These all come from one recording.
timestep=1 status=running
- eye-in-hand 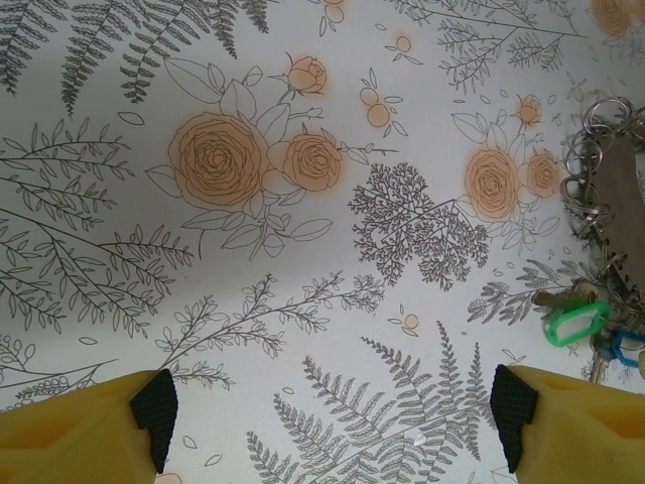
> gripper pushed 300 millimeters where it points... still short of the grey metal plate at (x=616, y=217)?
no
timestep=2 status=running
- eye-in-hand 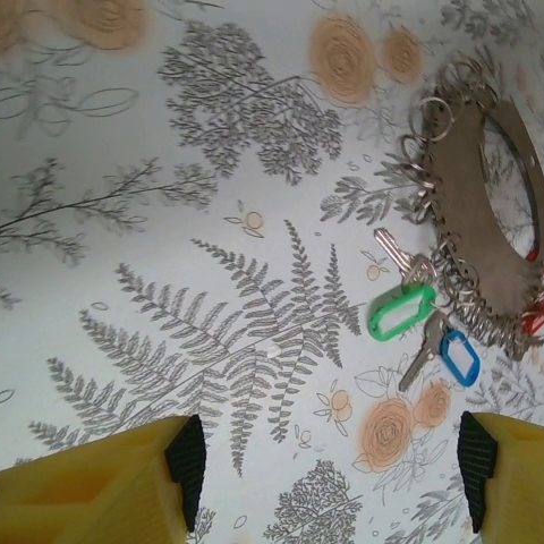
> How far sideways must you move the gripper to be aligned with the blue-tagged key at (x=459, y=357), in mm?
About 83 millimeters right, I think.
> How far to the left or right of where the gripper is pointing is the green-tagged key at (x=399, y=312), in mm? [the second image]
Approximately 39 millimeters right.
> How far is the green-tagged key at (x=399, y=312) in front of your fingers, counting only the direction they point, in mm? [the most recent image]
Around 138 millimeters to go.
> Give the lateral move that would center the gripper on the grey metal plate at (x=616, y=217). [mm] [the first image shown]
Something like 186 millimeters right.
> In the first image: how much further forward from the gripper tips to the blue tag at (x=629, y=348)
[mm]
The blue tag at (x=629, y=348): 129 millimeters.
